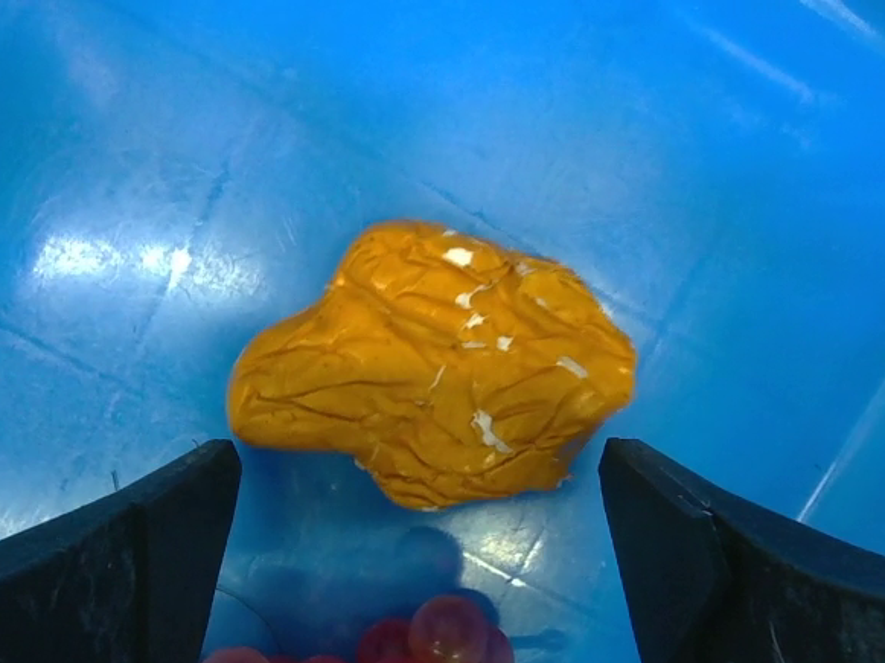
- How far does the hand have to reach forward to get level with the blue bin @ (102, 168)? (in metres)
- About 0.046 m
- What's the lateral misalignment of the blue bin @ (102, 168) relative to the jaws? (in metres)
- Left: 0.069 m
